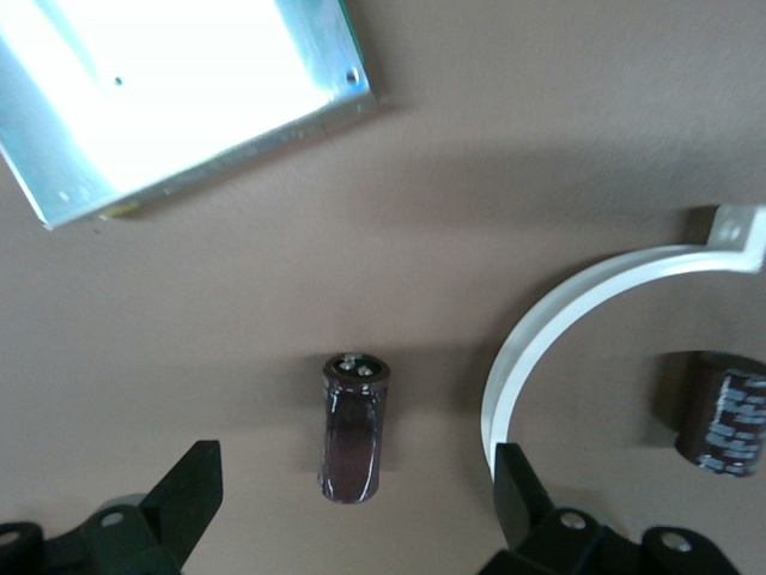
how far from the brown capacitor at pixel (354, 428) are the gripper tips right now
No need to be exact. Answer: 4 cm.
